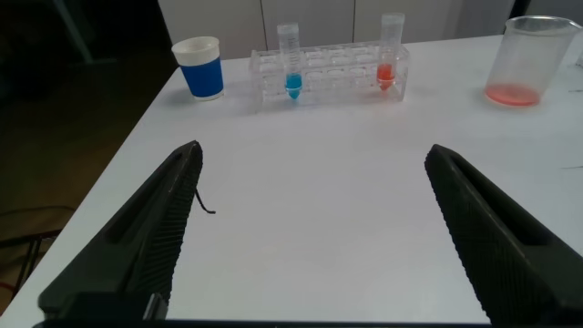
what's the real distance the surface at (502, 213) to the surface at (80, 125)
A. 248 cm
B. 166 cm
-> A
depth of the surface at (173, 169)
A. 5 cm
B. 10 cm
C. 3 cm
D. 18 cm
-> B
Depth estimate for the surface at (80, 125), please.
A. 114 cm
B. 64 cm
C. 204 cm
-> C
Distance of the surface at (89, 77) from camera < 100 cm?
A. Yes
B. No
-> B
how far behind the surface at (195, 137), depth-wise, is the surface at (472, 63)?
A. 10 cm
B. 6 cm
C. 4 cm
D. 2 cm
-> A
Next: the surface at (23, 230) or the surface at (502, 213), which is closer to the camera?
A. the surface at (502, 213)
B. the surface at (23, 230)
-> A
